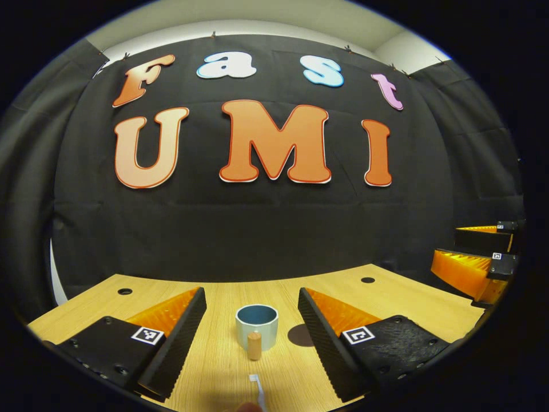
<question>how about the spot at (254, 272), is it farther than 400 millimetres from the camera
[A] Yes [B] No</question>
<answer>A</answer>
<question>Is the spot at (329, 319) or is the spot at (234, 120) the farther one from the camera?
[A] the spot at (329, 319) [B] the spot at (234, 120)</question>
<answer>B</answer>
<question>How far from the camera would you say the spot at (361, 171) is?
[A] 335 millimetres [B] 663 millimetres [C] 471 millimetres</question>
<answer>B</answer>
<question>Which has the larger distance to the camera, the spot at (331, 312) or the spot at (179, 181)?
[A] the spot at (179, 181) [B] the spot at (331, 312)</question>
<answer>A</answer>
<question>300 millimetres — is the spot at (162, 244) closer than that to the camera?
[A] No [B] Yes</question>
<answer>A</answer>
